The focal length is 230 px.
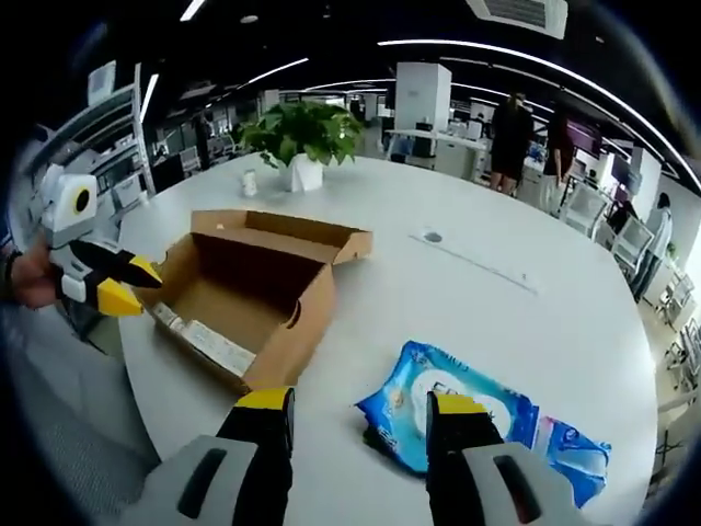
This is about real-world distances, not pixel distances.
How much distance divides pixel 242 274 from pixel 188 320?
119mm

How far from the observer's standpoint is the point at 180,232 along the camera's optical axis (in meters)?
0.519

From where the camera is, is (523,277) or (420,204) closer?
(523,277)

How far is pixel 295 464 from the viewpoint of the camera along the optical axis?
16.6 cm

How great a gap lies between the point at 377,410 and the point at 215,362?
0.508ft

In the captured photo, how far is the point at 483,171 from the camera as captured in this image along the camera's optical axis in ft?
8.090

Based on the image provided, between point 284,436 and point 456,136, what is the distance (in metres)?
5.281

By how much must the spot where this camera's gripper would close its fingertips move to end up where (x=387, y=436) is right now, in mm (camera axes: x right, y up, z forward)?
(11, -72, 33)

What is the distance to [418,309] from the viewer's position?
0.321 meters

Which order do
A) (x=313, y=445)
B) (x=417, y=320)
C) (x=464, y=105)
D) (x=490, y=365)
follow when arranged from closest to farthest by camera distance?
(x=313, y=445), (x=490, y=365), (x=417, y=320), (x=464, y=105)

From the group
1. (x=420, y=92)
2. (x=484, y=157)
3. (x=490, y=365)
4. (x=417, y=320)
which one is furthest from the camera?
(x=420, y=92)

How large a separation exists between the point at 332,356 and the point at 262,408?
19.1cm

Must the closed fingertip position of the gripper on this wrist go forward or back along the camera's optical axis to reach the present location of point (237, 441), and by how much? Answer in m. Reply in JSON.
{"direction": "back", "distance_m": 0.074}

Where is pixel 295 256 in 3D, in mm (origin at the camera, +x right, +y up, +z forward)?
(-76, 30, 264)

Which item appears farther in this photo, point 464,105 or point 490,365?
point 464,105

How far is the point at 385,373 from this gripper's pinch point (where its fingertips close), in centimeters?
13.1

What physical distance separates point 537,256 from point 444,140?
112.67 inches

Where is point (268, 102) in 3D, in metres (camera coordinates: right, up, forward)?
(-2.433, 4.815, 4.439)

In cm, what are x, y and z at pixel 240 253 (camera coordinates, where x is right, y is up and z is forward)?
(-17.6, 4.3, 30.8)

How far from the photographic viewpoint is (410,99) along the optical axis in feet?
13.210

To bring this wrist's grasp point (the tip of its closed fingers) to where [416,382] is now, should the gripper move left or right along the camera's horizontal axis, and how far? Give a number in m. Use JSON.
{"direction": "right", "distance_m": 0.042}

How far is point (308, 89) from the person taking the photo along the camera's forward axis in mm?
4652

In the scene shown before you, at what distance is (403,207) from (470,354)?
0.433 m

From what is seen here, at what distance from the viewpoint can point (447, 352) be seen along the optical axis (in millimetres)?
266

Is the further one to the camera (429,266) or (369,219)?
(369,219)

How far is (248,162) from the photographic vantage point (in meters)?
1.190

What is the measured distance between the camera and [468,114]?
4.249 metres
